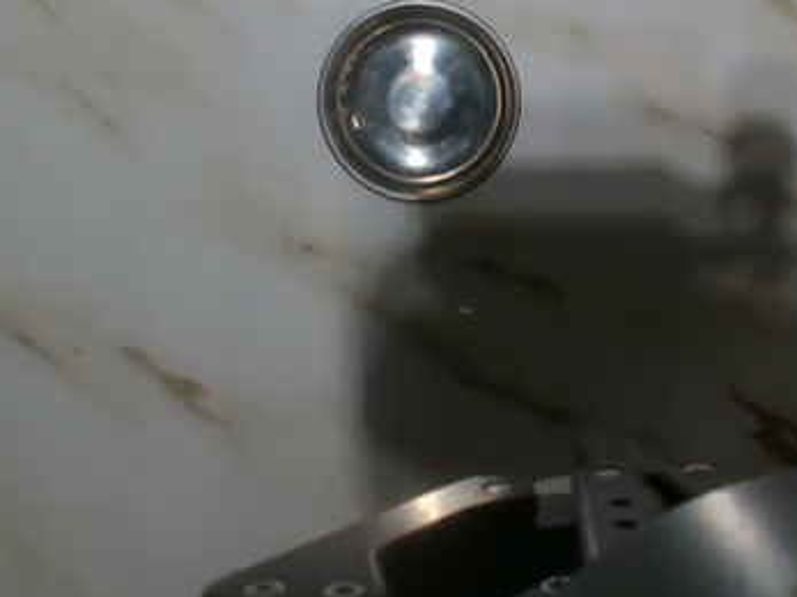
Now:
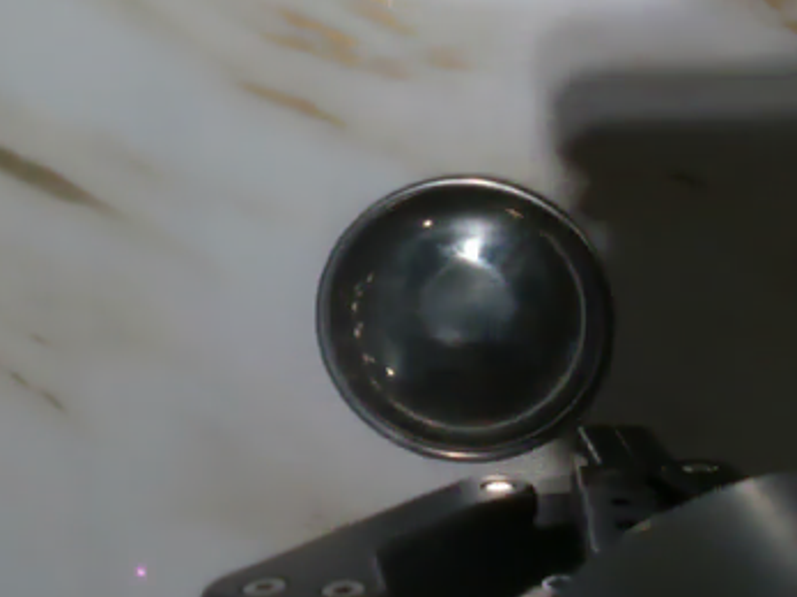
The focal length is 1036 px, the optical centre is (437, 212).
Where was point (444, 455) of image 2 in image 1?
[392, 196]
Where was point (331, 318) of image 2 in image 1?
[324, 91]
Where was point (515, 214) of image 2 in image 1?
[463, 35]
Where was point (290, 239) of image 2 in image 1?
[305, 31]
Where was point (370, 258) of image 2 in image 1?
[359, 52]
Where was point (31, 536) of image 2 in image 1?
[71, 225]
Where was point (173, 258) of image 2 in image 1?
[219, 31]
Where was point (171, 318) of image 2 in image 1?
[209, 75]
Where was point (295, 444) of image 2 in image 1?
[282, 180]
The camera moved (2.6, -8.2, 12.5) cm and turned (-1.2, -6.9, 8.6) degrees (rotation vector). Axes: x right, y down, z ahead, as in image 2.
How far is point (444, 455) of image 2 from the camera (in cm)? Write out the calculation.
Match in image 1: (392, 196)
Lens distortion: small
Without the rotation = (392, 196) rotated by (1.2, 6.9, -8.6) degrees = (513, 172)
Disparity in y = 172 - 455 = -283 px
Pixels from centre = 172 - 212 = -40 px
Depth = (focal length * move down - pixels from centre * move ahead) / disparity = (1036 * (-8.2) - (-40) * 12.5) / (-283) = (-8495.2 - (-500)) / (-283) = -7995.2 / (-283) = 28.3 cm
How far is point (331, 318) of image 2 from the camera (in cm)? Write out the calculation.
Match in image 1: (324, 91)
Lens distortion: small
Without the rotation = (324, 91) rotated by (1.2, 6.9, -8.6) degrees = (430, 79)
Disparity in y = 79 - 318 = -239 px
Pixels from centre = 79 - 212 = -133 px
Depth = (focal length * move down - pixels from centre * move ahead) / disparity = (1036 * (-8.2) - (-133) * 12.5) / (-239) = (-8495.2 - (-1662.5)) / (-239) = -6832.7 / (-239) = 28.6 cm
